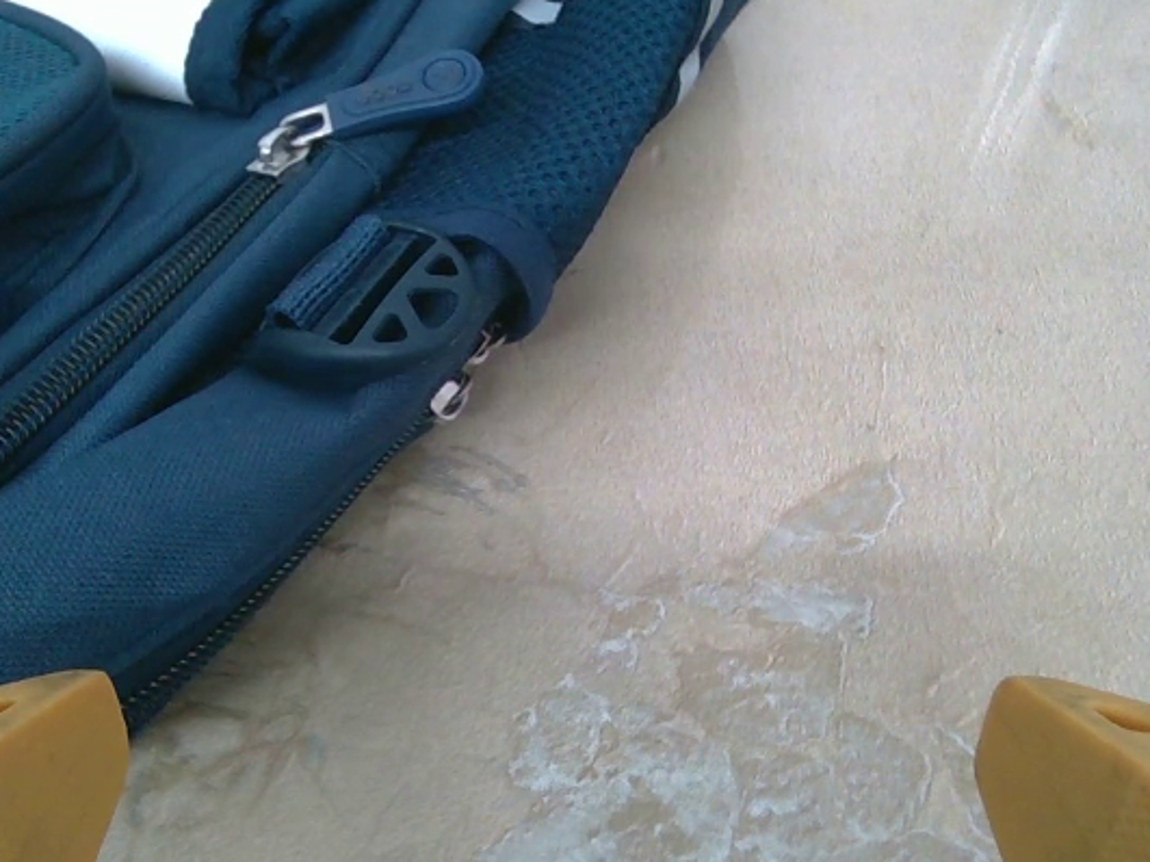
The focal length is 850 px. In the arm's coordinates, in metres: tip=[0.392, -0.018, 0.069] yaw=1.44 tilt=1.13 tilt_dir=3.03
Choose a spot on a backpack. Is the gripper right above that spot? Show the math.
Backpack: pixel (115, 436)
Where the gripper would land: (581, 838)
Offset right in the image ≈ -0.062 m
Offset up in the image ≈ 0.040 m
Image right, in the arm's axes = (cos(yaw), sin(yaw)) = (cos(1.44), sin(1.44)) = (0.130, 0.991)
Image up, in the arm's axes = (-sin(yaw), cos(yaw)) = (-0.991, 0.130)
Move = offset right * image right + offset up * image up = -0.062 * (0.130, 0.991) + 0.040 * (-0.991, 0.130) = (-0.048, -0.056) m
Target = tip + move = (0.392, -0.018) + (-0.048, -0.056) = (0.344, -0.074) m
Length of the move = sqrt((-0.048)^2 + (-0.056)^2) = 0.074 m
Lined up (within 0.02 m)? 0.074 >= 0.02, so no
